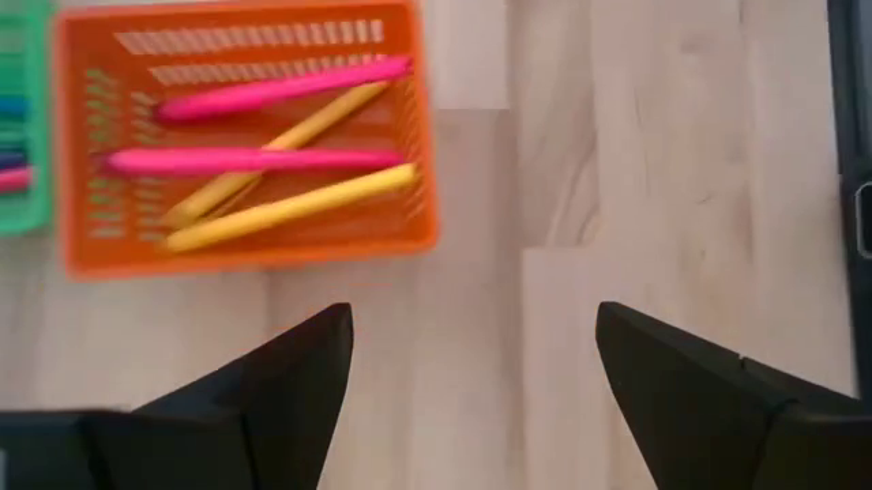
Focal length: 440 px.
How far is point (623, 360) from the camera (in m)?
0.094
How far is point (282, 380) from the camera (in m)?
0.068
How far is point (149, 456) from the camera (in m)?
0.041
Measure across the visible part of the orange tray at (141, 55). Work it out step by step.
Actual size ≈ 15.4 cm
Opposite edges: (56, 145), (428, 118)
Size in the image = √((428 - 56)² + (145 - 118)²) = 373 px
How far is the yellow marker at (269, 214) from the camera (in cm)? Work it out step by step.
Actual size ≈ 12.5 cm
Opposite edges: (167, 245), (415, 171)
Size in the image = √((415 - 167)² + (245 - 171)²) = 259 px
Depth = focal length × actual size / size in the image = 440 × 12.5 / 259 = 21.2 cm
